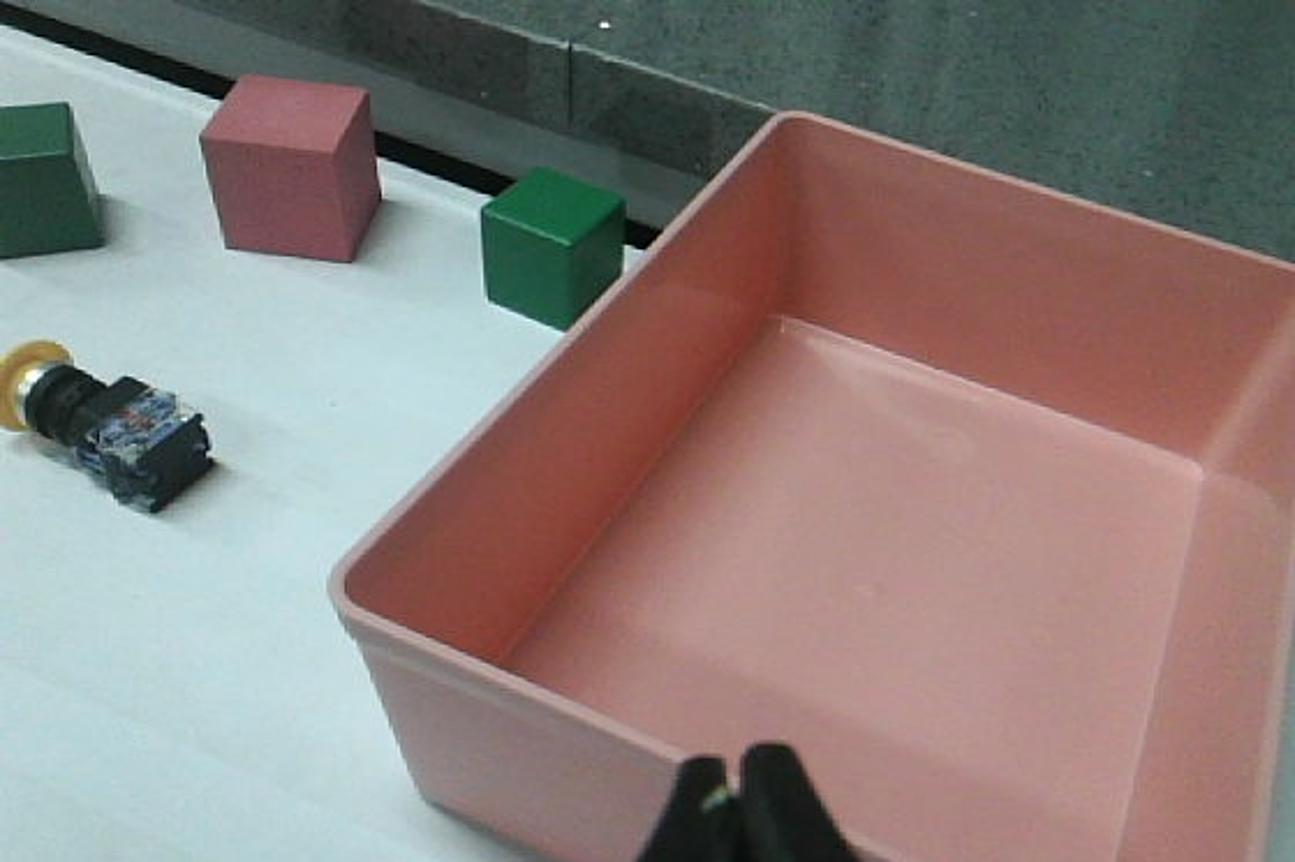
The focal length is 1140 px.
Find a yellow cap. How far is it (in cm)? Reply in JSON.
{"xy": [38, 352], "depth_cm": 44.1}
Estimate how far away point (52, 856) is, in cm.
34.0
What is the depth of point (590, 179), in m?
0.58
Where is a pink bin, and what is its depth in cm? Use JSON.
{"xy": [912, 479], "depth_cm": 49.0}
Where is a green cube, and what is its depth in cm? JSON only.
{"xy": [551, 229], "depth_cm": 50.5}
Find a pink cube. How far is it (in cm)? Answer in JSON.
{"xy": [285, 144], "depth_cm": 50.9}
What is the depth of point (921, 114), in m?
0.52
